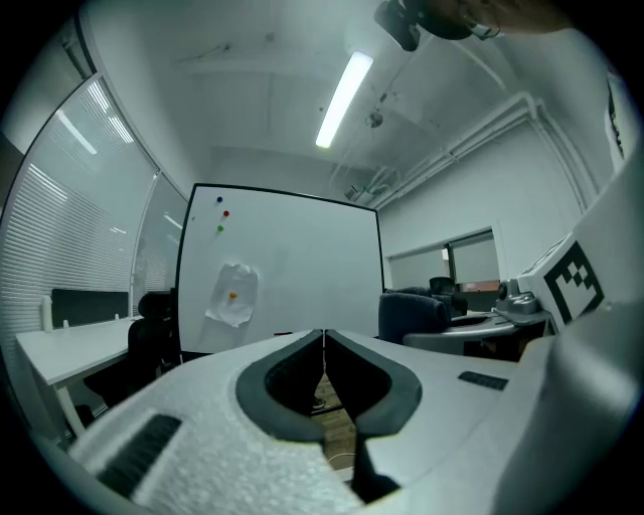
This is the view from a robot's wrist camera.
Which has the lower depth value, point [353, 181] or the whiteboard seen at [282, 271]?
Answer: the whiteboard seen at [282, 271]
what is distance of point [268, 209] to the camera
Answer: about 0.791 m
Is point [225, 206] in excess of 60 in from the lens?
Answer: no
